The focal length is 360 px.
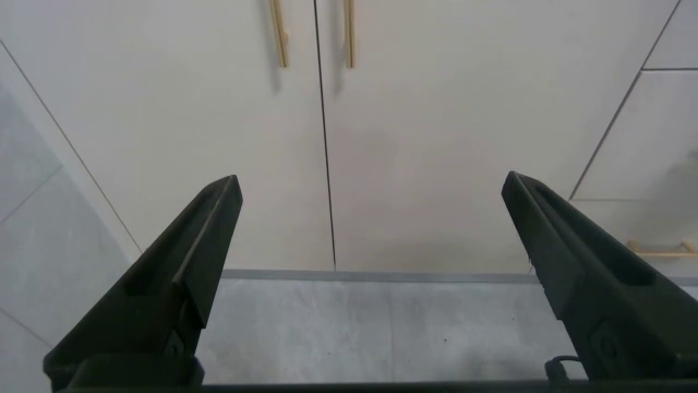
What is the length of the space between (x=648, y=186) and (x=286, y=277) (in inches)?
29.02

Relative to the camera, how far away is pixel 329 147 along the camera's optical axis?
1.786ft

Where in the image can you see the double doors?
(458,142)

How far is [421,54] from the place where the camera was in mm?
443

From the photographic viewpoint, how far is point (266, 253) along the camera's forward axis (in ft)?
2.39

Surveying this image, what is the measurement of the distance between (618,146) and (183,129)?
649mm

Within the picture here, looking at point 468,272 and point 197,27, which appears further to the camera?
point 468,272

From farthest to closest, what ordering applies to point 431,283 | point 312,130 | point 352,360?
1. point 431,283
2. point 352,360
3. point 312,130

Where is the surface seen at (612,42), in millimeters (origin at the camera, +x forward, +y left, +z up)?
(425, -322, 194)

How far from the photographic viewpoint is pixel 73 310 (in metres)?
0.62

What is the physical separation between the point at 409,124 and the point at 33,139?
56.5cm

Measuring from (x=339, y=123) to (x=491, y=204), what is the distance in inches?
11.83

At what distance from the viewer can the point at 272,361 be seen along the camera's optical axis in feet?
2.41

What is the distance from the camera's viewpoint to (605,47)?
1.407 ft

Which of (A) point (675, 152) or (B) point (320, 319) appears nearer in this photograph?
(A) point (675, 152)

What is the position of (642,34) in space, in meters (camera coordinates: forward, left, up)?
(0.418, -0.353, 0.200)

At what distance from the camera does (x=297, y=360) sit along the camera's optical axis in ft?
2.41

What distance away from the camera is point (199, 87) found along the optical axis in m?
0.49
